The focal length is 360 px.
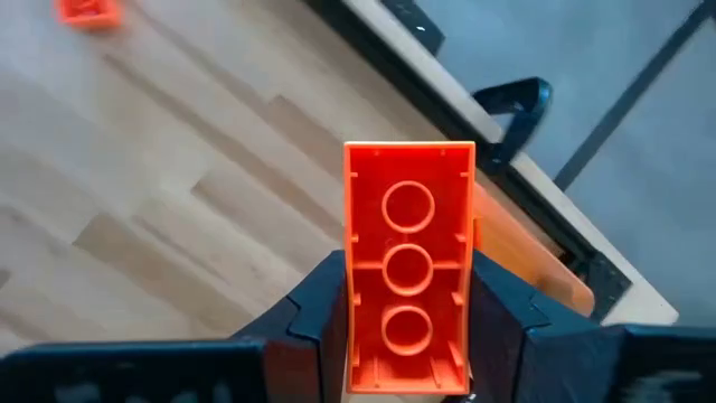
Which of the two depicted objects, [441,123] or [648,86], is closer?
[441,123]

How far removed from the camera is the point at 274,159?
1.047 feet

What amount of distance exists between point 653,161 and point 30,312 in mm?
1874

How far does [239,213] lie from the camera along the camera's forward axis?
0.32 metres

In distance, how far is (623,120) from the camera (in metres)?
1.40

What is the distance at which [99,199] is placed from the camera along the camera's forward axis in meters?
0.29

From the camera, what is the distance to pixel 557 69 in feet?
4.34

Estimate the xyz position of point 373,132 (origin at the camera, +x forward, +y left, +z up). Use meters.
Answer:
(0.333, -0.007, 0.063)

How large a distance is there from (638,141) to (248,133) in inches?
64.55

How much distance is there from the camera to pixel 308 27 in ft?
1.01

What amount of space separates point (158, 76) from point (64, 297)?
200 millimetres

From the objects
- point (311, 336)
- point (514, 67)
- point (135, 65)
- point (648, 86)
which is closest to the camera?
point (311, 336)

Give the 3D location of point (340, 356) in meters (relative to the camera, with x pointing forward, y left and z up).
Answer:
(0.085, 0.006, -0.036)

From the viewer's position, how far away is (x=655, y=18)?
1.37 meters

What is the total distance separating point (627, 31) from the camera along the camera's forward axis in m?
1.36

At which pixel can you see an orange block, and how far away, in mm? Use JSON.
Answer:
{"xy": [408, 301], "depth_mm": 91}
